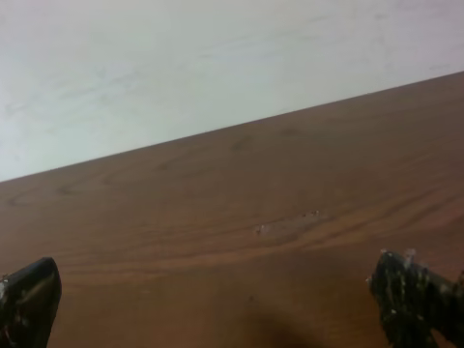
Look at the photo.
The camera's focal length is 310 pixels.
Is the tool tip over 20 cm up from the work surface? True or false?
false

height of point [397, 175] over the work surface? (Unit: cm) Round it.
It's 0 cm up.

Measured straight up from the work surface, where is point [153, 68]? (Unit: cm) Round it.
Its height is 13 cm.

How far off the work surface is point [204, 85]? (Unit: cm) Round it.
It's 8 cm up.

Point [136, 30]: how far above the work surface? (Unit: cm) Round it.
It's 20 cm up.

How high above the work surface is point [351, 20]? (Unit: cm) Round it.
It's 12 cm up.

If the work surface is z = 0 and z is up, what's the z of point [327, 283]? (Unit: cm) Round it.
It's 0 cm up.

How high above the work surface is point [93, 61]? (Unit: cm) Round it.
It's 17 cm up.

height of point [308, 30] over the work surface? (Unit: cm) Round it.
It's 13 cm up.

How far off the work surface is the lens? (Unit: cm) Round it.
The camera is at 24 cm.

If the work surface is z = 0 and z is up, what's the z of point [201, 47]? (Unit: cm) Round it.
It's 15 cm up.

